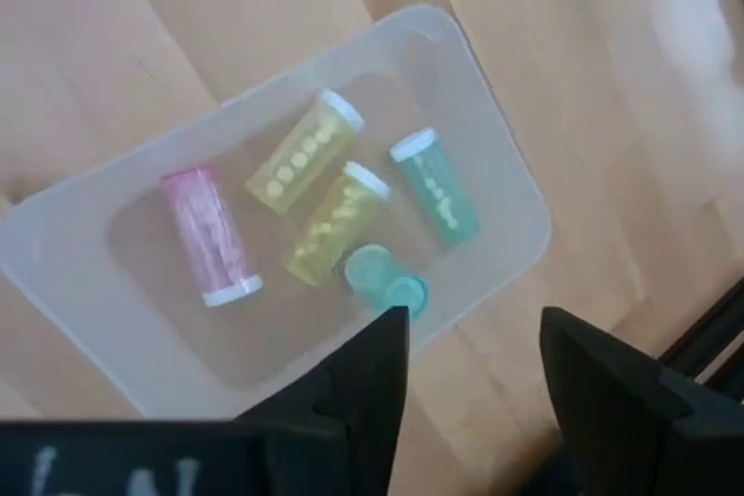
TCP correction for the yellow-green vial near 328,126 = Left by 2.7 inches / up by 1.4 inches
